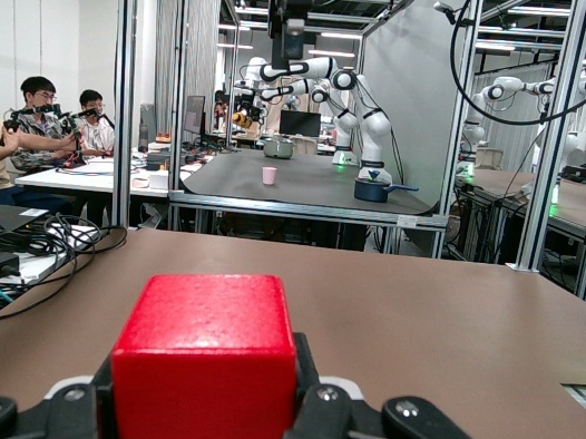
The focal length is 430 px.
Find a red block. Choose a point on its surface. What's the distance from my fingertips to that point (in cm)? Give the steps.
Where the fingertips would meet: at (212, 355), depth ≈ 16.4 cm
Red block: at (205, 349), depth ≈ 11.7 cm
Ahead = object depth - fingertip depth = 11.7 - 16.4 = -4.7 cm
Right of the fingertips ≈ 0.1 cm
Down from the fingertips ≈ -2.0 cm
Distance = √(ahead² + right² + down²) = √((-4.7)² + 0.1² + (-2.0)²) = 5.1 cm
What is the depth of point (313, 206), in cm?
195.7
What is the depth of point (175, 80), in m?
2.013
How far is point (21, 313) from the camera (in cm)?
77.1
